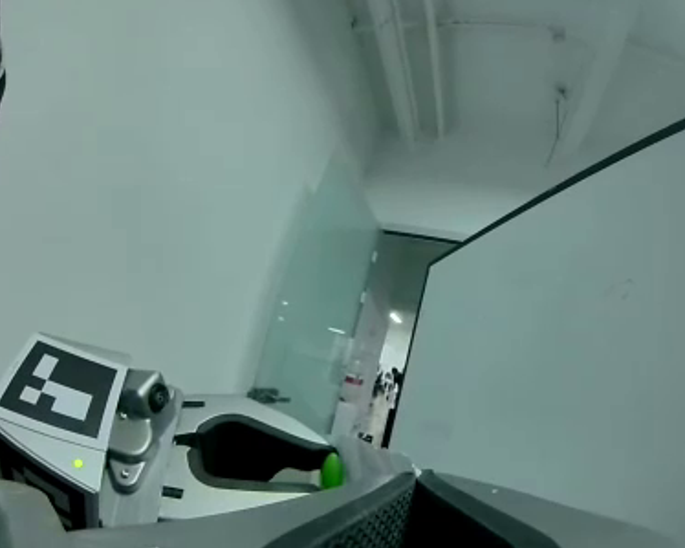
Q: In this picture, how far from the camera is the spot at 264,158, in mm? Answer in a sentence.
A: The spot at 264,158 is at a depth of 1452mm.
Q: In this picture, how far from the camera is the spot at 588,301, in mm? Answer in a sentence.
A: The spot at 588,301 is at a depth of 300mm.
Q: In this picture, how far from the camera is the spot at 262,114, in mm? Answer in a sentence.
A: The spot at 262,114 is at a depth of 1389mm.
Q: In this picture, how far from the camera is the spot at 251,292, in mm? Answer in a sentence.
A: The spot at 251,292 is at a depth of 1453mm.
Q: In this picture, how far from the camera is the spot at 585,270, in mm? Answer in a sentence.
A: The spot at 585,270 is at a depth of 327mm.
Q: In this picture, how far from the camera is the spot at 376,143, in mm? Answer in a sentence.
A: The spot at 376,143 is at a depth of 2572mm.
